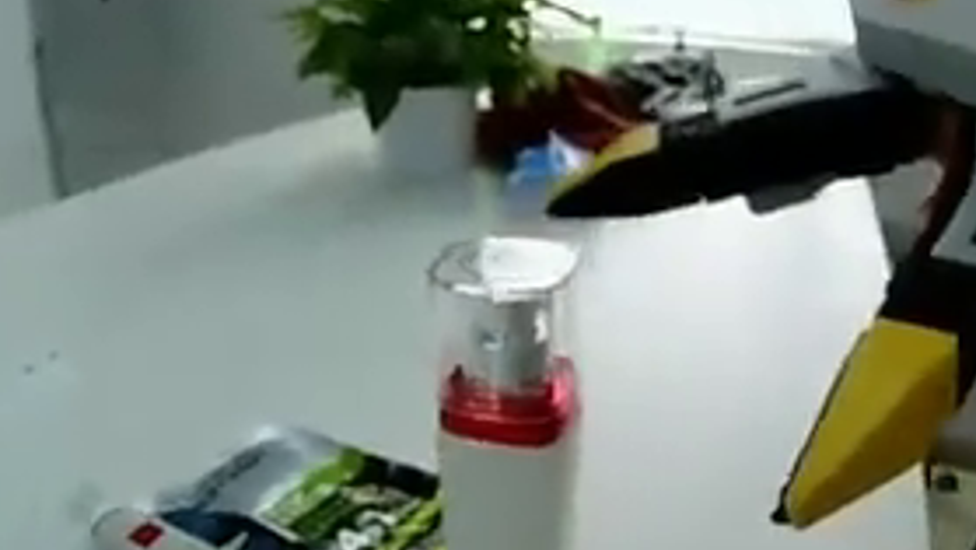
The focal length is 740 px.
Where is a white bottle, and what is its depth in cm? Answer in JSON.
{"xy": [505, 369], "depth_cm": 20.2}
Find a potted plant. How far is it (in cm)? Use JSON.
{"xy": [428, 29], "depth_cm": 85.8}
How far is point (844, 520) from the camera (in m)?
0.327
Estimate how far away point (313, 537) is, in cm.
34.0
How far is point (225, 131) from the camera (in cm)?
283.0
